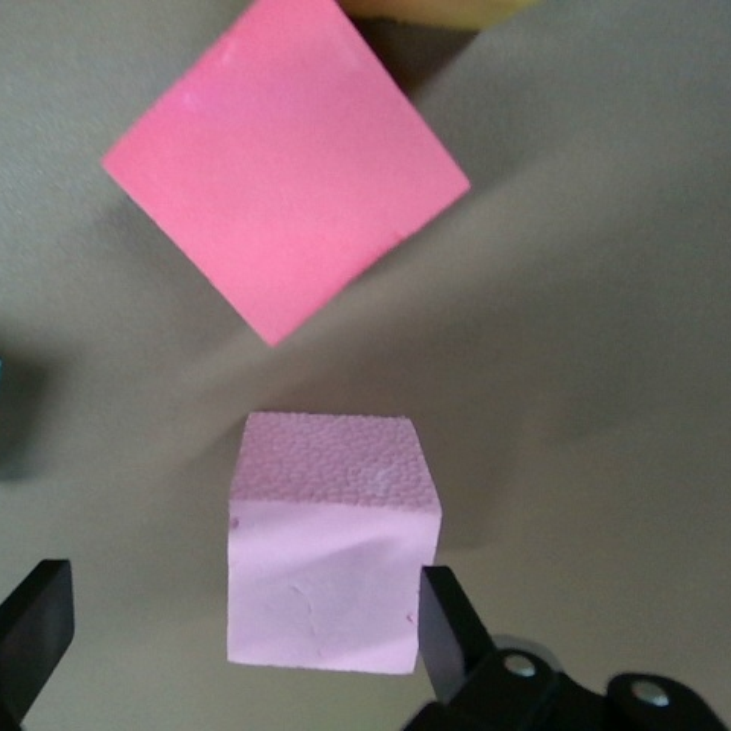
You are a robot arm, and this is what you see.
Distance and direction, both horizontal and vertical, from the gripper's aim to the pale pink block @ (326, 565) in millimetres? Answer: 23 right and 5 up
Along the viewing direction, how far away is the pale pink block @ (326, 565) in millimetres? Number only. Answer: 172
